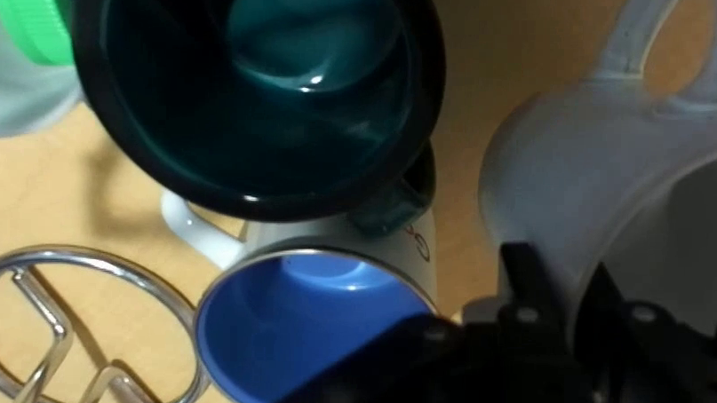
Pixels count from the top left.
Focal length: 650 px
The photo places the point at (215, 156) at a depth of 8.1 inches.
The distance from the point at (461, 53) to the point at (69, 175) is 7.4 inches.
Ranking the point at (138, 336) and the point at (69, 175) by depth, the farther comes out as the point at (138, 336).
Looking through the camera, the point at (281, 27) is about 9.8 inches away.
The point at (256, 393) appears at a camera distance of 10.5 inches.
Straight-line distance, the point at (215, 156) to the point at (138, 336): 7.8 inches.
Comparing the point at (567, 150) with the point at (461, 53), the object at greater depth is the point at (461, 53).
